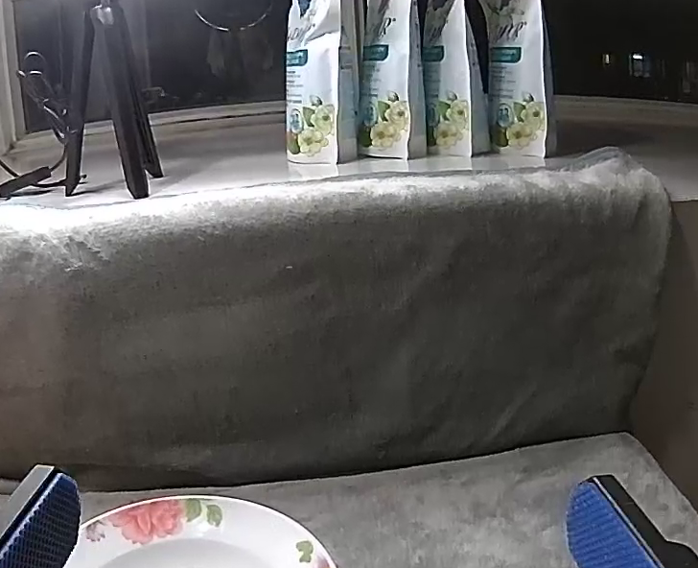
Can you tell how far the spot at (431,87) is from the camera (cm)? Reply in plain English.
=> Relative to the camera, the spot at (431,87) sits at a depth of 52.4 centimetres.
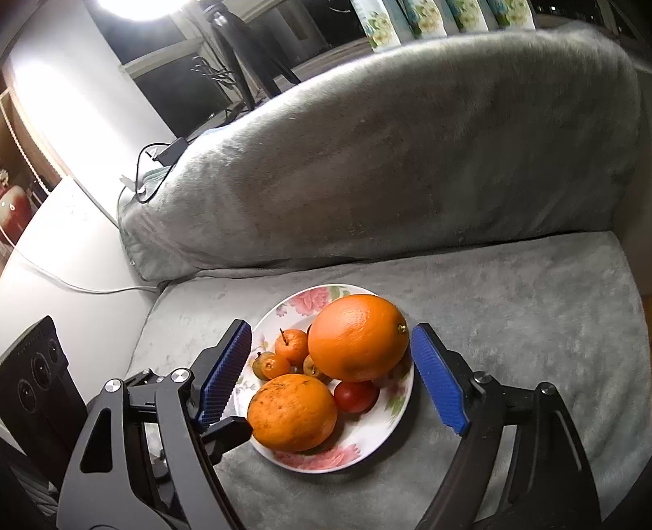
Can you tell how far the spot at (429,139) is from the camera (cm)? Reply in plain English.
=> Relative to the camera, the spot at (429,139) sits at a depth of 16.6 centimetres.
